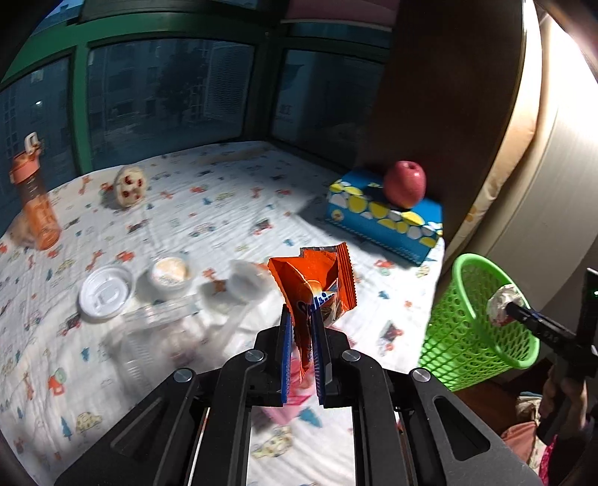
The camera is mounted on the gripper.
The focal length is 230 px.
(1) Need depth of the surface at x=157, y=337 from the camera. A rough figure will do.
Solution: 23 centimetres.
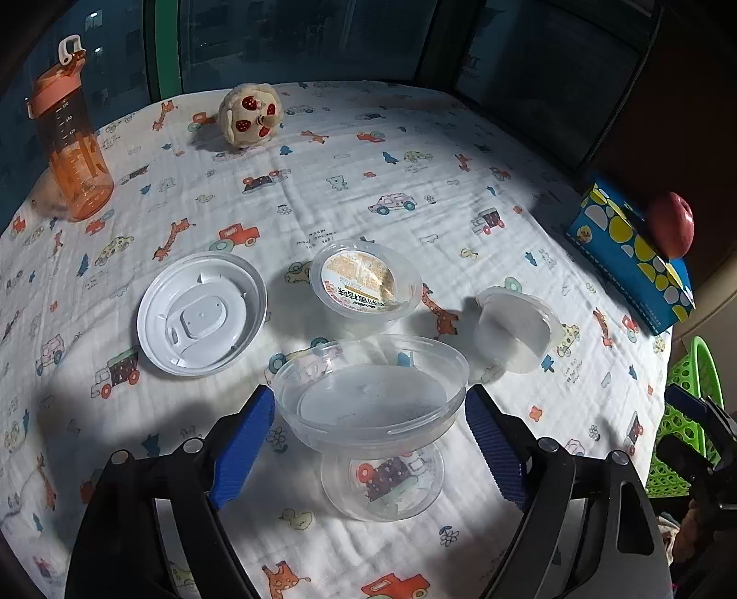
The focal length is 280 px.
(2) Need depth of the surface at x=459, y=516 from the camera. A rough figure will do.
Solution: 14 centimetres.
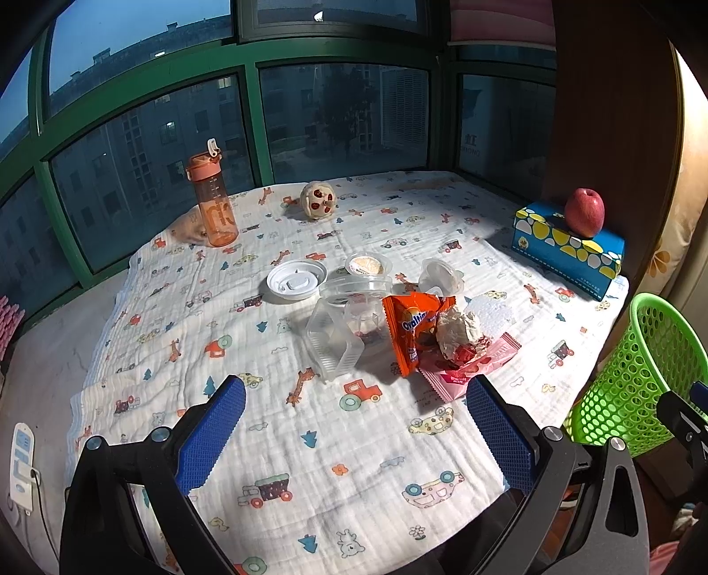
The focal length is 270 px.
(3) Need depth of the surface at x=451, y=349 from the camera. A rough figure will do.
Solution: 25 centimetres.
